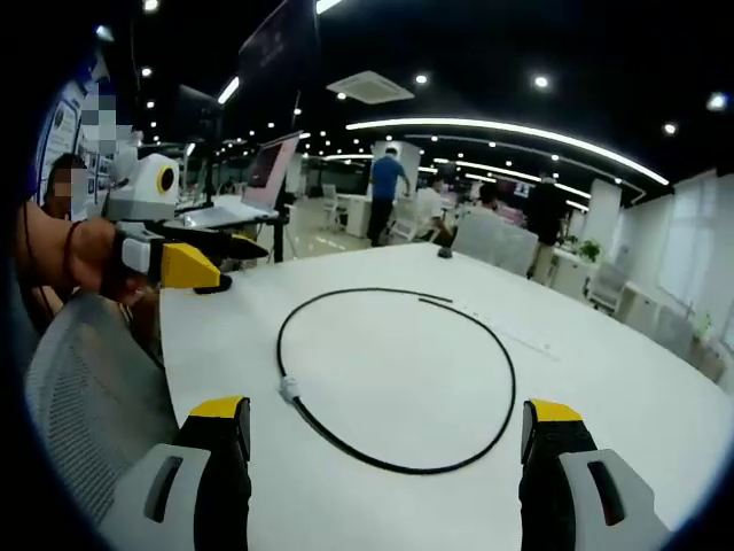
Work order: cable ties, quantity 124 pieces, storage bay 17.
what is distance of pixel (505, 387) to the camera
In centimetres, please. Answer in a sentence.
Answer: Pixel (505, 387) sits about 32.9 centimetres away.
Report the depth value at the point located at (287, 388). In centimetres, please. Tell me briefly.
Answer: Estimated at 26.3 centimetres.
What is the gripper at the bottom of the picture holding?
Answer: The gripper at the bottom is not holding anything.
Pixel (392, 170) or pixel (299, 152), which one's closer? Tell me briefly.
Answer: Pixel (392, 170), I think.
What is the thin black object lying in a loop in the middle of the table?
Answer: A black cable
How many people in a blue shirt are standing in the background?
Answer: There is one person in a blue shirt standing in the background.
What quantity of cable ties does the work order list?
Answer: The work order lists 124 pieces of cable ties.
